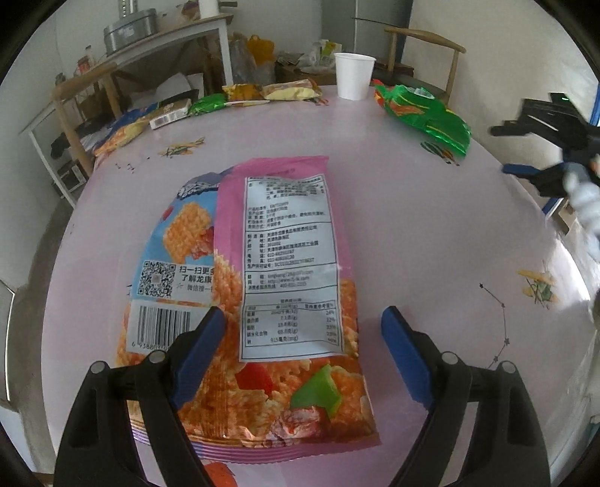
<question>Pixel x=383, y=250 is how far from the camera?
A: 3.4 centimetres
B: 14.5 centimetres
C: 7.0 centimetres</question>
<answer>B</answer>
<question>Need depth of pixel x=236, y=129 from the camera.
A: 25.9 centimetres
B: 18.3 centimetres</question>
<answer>A</answer>
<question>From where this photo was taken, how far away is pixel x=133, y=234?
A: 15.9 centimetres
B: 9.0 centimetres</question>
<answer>A</answer>
